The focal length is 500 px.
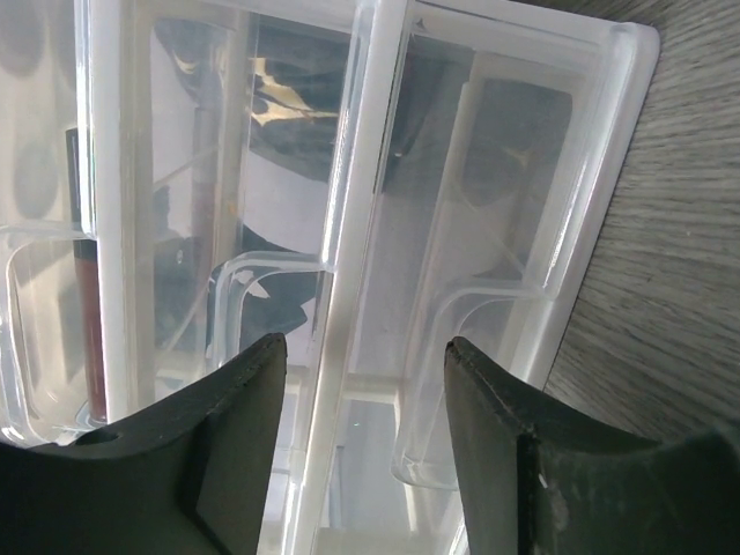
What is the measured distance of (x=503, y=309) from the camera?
0.527 feet

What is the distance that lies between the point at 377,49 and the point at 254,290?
7.8 cm

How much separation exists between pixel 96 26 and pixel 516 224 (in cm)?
12.4

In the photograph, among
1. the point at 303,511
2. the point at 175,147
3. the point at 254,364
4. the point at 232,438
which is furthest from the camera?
the point at 303,511

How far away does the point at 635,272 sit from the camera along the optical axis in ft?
0.399

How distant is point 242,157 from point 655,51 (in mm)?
113

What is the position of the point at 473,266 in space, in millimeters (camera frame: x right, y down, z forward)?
(33, -3, 157)

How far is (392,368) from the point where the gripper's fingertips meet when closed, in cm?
2.4

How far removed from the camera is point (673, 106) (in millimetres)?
116

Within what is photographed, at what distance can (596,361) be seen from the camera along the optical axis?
0.437 ft

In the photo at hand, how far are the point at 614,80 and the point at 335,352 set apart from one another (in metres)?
0.109

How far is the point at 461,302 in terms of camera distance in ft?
0.526

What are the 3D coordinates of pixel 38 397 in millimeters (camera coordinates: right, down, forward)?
(-112, 41, 168)

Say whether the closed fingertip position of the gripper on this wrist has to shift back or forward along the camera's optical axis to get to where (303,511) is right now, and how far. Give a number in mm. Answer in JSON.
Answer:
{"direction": "forward", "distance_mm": 26}

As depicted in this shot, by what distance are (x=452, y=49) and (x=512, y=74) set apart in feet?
0.061

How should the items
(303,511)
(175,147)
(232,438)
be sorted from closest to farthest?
(232,438)
(175,147)
(303,511)

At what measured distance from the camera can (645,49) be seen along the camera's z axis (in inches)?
4.97

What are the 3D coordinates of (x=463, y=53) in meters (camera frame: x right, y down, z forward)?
(0.025, -0.060, 0.134)

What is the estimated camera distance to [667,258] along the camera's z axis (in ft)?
0.364

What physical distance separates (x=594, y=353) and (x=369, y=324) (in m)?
0.066

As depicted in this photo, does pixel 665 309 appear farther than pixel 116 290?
No

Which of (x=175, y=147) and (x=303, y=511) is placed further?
(x=303, y=511)

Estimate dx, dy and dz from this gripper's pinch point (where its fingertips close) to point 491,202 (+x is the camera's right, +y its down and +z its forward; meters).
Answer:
(0.039, -0.042, 0.002)

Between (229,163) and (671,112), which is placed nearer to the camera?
(671,112)

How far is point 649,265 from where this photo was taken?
0.383ft

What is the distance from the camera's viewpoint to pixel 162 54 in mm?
128

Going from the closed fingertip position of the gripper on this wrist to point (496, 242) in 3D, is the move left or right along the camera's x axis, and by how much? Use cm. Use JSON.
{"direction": "right", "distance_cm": 4.2}
